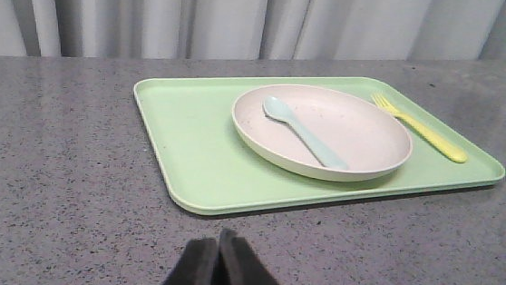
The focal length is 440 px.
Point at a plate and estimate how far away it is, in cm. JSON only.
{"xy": [365, 136], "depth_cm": 52.6}
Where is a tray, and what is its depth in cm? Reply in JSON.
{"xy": [214, 175], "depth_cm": 43.4}
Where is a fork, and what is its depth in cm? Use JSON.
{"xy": [456, 154], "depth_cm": 51.6}
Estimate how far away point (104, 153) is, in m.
0.45
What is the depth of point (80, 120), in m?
0.49
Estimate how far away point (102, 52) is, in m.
0.67
